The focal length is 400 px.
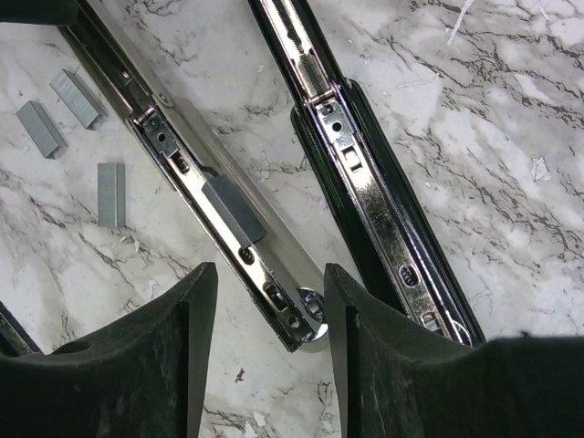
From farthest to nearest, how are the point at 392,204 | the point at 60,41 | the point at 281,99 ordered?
the point at 60,41 > the point at 281,99 > the point at 392,204

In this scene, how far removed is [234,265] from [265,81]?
0.316 feet

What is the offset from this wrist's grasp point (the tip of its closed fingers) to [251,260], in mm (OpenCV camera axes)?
(-12, 0, 36)

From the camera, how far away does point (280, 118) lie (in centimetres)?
20.5

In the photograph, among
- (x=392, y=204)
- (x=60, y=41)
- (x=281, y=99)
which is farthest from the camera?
(x=60, y=41)

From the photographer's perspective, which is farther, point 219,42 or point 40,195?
point 40,195

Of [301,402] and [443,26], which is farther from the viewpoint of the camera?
[301,402]

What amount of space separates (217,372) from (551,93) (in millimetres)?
218

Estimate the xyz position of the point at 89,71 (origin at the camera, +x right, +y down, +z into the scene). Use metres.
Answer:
(-0.105, -0.077, 0.203)

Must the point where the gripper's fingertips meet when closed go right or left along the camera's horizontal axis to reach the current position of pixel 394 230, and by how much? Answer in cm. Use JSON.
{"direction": "right", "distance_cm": 5.1}

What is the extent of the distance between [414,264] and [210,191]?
9.6 cm

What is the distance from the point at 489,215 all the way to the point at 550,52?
0.254 ft

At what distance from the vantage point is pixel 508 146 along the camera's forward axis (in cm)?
18.4

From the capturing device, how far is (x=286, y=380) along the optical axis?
0.213 m

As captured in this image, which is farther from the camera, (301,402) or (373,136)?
(301,402)

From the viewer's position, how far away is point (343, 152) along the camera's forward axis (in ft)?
0.566

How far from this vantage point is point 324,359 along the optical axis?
0.683 feet

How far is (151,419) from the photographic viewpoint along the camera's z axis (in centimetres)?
7.6

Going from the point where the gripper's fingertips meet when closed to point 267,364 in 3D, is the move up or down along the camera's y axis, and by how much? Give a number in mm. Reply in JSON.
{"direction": "down", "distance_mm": 60}

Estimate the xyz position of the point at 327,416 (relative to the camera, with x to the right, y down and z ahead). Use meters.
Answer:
(0.019, 0.105, 0.210)

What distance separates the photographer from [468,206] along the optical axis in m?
0.189

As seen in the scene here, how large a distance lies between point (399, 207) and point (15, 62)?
24.2cm

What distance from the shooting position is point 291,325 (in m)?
0.179

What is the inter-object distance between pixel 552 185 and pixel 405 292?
0.086m

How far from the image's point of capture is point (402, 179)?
0.610 ft

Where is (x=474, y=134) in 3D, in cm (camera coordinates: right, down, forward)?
(8.6, -4.0, 18.7)

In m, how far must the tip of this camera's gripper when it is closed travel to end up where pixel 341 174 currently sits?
0.052
